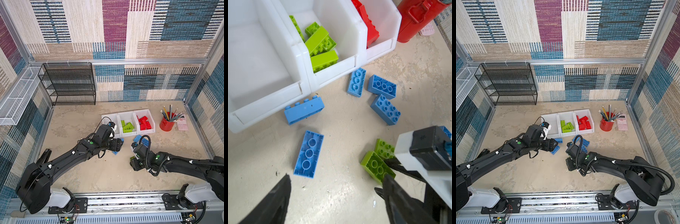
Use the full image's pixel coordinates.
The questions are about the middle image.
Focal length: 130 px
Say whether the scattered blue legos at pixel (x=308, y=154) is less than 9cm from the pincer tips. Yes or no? No
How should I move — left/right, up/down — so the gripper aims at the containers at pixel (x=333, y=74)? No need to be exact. Left: 0cm, up: 4cm
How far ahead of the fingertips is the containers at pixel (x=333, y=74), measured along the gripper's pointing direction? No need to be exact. 17cm
